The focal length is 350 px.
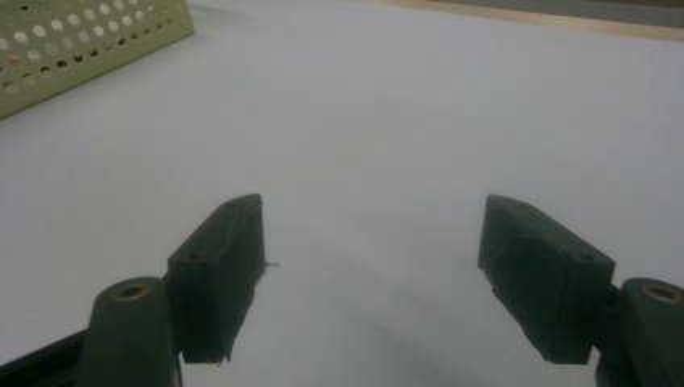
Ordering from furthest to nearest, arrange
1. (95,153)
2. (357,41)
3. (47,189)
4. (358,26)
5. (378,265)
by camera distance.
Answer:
(358,26), (357,41), (95,153), (47,189), (378,265)

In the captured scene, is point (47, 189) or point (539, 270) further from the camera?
point (47, 189)

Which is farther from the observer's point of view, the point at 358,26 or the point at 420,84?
the point at 358,26

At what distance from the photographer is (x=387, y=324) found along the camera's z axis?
0.146 meters

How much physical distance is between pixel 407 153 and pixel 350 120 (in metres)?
0.056

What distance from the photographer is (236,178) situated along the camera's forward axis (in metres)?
0.222

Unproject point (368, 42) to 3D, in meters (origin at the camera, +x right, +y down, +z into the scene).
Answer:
(0.027, -0.153, 0.354)

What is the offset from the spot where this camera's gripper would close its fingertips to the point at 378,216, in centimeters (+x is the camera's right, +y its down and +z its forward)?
(1.1, 0.6, 7.7)

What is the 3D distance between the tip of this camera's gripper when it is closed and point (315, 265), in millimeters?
68

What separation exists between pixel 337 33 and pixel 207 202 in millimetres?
260

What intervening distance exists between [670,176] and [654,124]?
0.166 ft

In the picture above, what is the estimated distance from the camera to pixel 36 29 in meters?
0.304

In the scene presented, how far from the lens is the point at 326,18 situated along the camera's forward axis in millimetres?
418

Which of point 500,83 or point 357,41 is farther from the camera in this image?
point 357,41

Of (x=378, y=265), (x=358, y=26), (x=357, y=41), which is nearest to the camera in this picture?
(x=378, y=265)

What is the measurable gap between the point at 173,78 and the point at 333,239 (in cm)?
26.0

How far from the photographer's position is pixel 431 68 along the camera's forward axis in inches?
11.93

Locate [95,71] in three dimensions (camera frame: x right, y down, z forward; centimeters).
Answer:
(-24.8, -12.3, 35.0)

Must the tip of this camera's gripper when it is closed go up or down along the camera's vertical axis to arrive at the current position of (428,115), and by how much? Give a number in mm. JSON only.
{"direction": "up", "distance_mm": 63}

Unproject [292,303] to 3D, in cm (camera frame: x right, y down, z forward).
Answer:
(-2.2, 4.9, 15.7)

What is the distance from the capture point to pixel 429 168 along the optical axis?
21.2 cm

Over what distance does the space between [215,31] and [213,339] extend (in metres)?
0.434

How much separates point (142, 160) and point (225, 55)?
0.563ft

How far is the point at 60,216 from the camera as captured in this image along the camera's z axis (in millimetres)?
211

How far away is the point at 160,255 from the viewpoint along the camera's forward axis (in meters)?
0.184

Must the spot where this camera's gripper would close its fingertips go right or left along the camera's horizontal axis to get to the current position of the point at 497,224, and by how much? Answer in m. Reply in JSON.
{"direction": "right", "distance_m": 0.030}

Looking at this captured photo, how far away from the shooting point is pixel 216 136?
258mm
